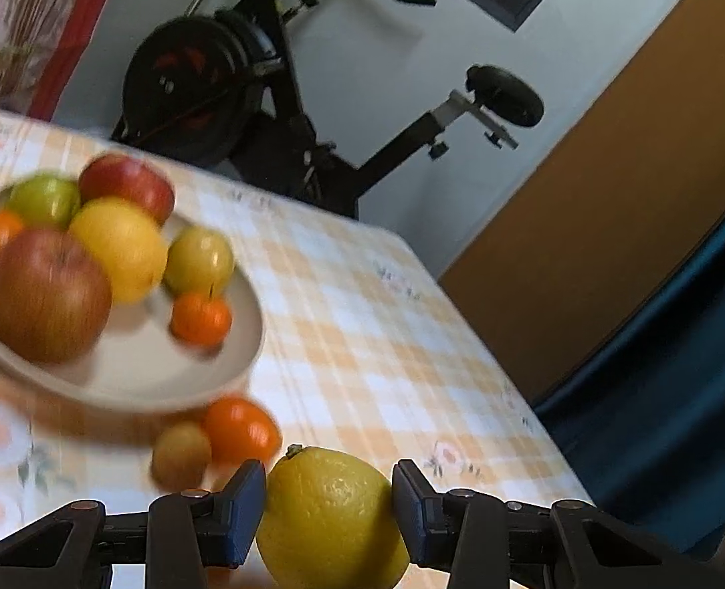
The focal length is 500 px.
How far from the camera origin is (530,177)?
2.772 feet

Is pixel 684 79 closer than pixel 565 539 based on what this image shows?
No

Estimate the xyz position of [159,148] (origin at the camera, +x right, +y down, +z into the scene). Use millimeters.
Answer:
(-588, -448, 1355)

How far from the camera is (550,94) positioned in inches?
50.95

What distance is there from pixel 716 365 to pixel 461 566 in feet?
2.227

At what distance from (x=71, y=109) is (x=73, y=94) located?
0.052 meters

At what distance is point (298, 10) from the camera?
1.165 meters

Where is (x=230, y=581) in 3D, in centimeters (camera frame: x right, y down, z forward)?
(-5.7, 12.6, 19.0)

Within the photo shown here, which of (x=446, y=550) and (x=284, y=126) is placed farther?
(x=284, y=126)

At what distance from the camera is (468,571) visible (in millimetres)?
69

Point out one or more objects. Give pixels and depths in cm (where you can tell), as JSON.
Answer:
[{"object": "beige plate", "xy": [176, 390]}, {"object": "exercise bike", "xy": [270, 89], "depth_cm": 128.3}, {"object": "mandarin", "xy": [243, 430], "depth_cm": 23.0}, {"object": "yellow lemon", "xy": [334, 530], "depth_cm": 13.8}, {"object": "small yellowish-brown fruit", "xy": [181, 453], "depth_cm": 20.5}]

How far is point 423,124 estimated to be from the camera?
115.2 cm

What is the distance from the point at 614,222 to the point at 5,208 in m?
0.877

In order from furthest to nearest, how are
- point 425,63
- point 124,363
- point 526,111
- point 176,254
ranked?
point 425,63, point 526,111, point 176,254, point 124,363

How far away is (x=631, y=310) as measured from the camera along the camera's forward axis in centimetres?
83.8

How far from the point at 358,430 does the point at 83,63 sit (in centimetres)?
145.5

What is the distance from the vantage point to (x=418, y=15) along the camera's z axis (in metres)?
1.321

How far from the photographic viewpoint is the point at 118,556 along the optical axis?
0.265ft
